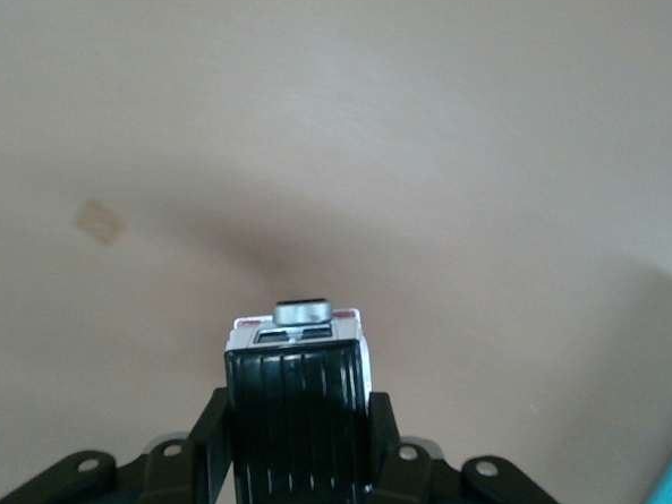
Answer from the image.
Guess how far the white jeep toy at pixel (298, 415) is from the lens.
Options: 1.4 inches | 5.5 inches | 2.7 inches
5.5 inches
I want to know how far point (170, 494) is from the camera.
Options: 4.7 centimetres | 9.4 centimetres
9.4 centimetres
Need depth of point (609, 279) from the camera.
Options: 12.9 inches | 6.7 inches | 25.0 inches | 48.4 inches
12.9 inches
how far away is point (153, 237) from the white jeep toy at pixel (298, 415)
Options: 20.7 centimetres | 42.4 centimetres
20.7 centimetres
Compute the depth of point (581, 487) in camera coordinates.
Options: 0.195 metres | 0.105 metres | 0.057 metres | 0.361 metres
0.361 metres
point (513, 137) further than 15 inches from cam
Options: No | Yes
No
